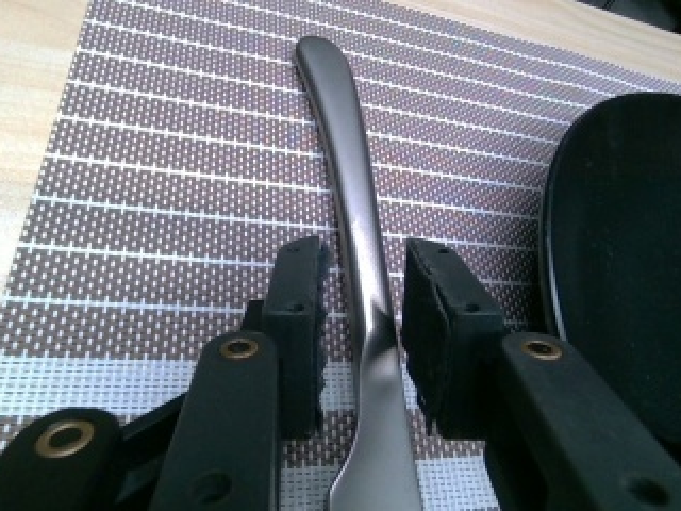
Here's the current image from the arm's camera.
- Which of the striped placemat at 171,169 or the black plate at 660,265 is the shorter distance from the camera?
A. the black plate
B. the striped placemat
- B
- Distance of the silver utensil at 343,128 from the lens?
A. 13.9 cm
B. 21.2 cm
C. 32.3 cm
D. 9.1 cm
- A
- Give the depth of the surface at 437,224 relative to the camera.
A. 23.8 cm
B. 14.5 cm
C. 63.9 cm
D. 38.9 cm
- B
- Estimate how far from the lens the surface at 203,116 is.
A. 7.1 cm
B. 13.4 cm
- B
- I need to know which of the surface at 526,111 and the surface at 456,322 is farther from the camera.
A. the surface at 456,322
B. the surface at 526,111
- B
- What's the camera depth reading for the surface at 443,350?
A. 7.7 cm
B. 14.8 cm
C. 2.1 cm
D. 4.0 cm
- A
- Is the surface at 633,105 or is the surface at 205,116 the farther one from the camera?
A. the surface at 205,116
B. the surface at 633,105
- B
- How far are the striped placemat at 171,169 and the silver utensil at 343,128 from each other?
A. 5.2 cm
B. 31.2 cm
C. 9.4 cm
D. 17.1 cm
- A
